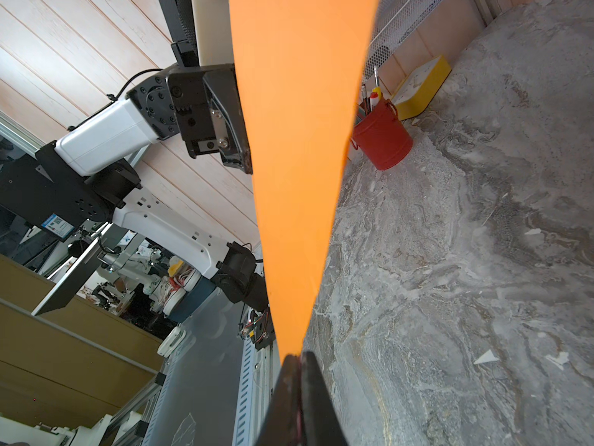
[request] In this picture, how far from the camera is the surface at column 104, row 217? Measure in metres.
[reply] ~0.416 m
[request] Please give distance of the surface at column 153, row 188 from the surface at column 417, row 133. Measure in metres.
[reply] ~0.727 m
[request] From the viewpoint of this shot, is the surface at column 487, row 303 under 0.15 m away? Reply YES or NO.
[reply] NO
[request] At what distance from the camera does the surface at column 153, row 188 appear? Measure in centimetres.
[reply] ~77.4 cm
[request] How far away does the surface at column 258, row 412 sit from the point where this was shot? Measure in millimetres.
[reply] ~412 mm
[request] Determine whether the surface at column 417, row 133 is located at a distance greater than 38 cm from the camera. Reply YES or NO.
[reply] YES
